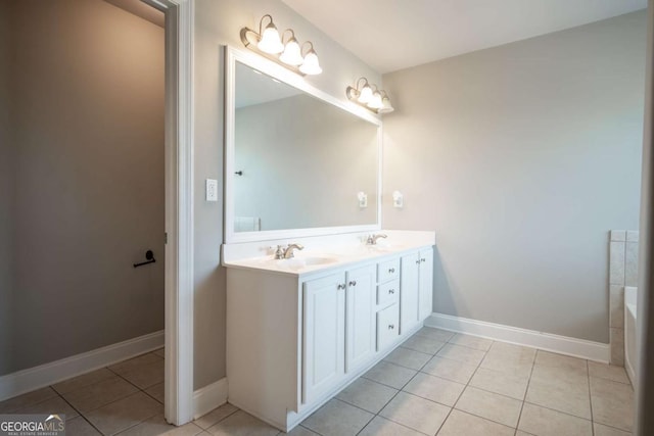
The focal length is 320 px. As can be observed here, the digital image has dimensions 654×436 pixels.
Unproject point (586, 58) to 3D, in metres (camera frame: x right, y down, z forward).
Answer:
(1.94, -1.20, 2.41)

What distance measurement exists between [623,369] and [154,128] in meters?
3.87

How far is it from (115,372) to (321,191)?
6.30ft

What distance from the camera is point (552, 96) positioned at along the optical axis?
252cm

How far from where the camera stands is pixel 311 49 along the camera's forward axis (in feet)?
7.18

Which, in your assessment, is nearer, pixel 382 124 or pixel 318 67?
pixel 318 67

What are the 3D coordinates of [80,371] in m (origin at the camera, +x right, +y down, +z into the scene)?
(-1.61, 1.00, 2.10)

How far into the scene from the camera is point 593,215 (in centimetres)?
239

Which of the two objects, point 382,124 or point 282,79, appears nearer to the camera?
point 282,79

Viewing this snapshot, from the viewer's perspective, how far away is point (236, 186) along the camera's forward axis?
1884 millimetres

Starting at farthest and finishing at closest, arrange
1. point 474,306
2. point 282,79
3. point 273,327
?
point 474,306 > point 282,79 > point 273,327

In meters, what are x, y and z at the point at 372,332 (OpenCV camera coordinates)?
(0.30, 0.75, 2.10)

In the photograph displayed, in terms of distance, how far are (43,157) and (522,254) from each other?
348 centimetres

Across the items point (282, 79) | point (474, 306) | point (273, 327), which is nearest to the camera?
point (273, 327)

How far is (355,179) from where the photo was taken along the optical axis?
10.1 feet

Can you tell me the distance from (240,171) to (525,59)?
2.46 m

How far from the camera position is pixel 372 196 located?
10.7 ft

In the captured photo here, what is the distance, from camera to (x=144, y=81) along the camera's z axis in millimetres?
2432

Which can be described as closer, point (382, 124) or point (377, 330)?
point (377, 330)

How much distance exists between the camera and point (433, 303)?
3059mm

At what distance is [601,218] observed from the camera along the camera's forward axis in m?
2.36

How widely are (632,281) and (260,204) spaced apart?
8.66 feet

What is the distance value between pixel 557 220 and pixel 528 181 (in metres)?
0.37
